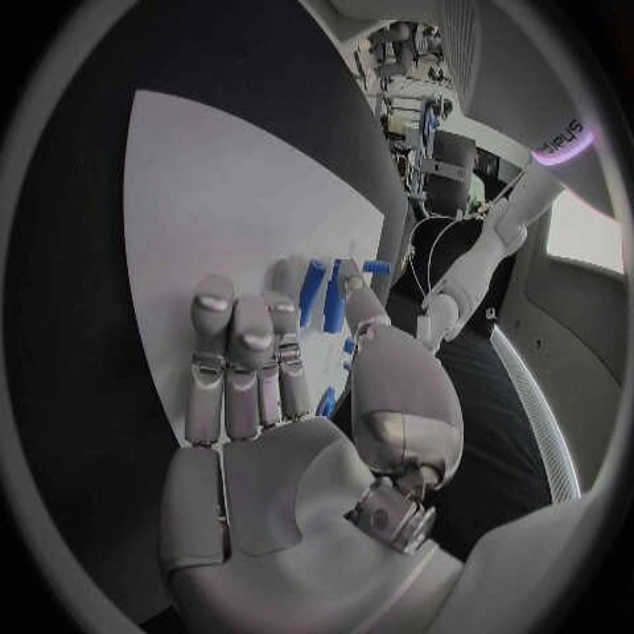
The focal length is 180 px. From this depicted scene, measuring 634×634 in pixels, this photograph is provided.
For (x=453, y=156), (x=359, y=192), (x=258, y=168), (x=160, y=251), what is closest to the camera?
(x=160, y=251)

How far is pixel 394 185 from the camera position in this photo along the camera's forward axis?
355mm

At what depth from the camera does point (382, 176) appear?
279 millimetres

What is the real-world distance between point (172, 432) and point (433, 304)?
1.669 ft

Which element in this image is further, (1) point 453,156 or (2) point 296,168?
(1) point 453,156

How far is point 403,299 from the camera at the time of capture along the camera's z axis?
9.302 ft

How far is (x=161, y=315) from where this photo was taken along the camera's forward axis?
0.236ft

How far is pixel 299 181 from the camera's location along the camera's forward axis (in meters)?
0.127

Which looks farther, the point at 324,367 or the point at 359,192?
the point at 324,367

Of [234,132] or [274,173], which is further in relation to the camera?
[274,173]

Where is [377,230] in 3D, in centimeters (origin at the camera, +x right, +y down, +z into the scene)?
(12.2, -13.1, 32.0)

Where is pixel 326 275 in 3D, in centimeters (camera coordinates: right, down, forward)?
(1.4, -3.6, 20.0)

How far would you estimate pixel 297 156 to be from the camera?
0.388ft

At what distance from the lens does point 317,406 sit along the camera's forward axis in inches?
12.60

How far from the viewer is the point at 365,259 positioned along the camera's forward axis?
0.973 feet

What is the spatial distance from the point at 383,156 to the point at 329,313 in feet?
0.872

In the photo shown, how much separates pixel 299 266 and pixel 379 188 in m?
0.237

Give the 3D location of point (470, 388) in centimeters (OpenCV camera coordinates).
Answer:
(134.5, 51.1, 112.9)

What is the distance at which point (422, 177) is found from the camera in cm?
100.1

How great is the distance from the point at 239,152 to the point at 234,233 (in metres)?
0.039

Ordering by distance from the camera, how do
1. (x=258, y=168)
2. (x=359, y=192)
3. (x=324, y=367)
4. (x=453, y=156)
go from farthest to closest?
(x=453, y=156) → (x=324, y=367) → (x=359, y=192) → (x=258, y=168)

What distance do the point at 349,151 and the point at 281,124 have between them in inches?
4.27

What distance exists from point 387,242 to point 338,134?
324 mm
